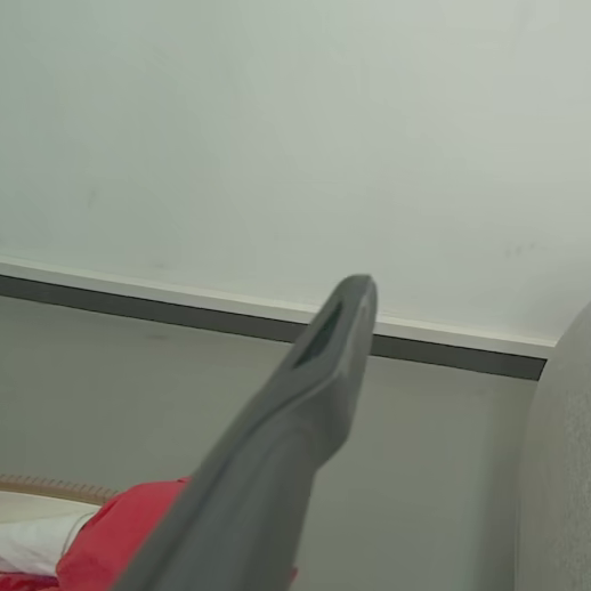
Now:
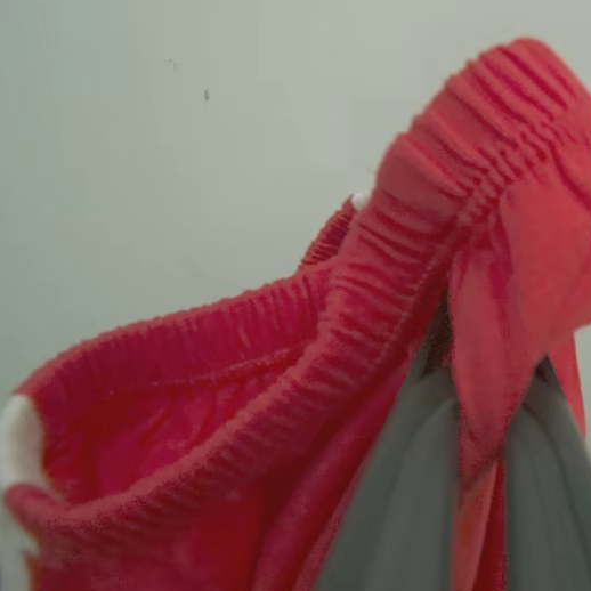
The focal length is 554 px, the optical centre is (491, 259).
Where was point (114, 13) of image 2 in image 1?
out of view
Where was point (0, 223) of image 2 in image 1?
[409, 41]
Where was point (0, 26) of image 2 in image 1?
out of view
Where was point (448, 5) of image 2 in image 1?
out of view
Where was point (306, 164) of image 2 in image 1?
out of view
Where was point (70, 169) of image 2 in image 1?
out of view
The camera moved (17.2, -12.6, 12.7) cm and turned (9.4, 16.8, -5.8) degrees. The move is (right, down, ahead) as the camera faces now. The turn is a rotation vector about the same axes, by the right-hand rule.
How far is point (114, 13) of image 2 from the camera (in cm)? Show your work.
In image 1: out of view, so can't triangulate
Estimated depth: about 41.5 cm
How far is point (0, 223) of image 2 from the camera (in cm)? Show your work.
In image 1: (409, 41)
Lens distortion: too large to triangulate
Estimated depth: about 45.6 cm
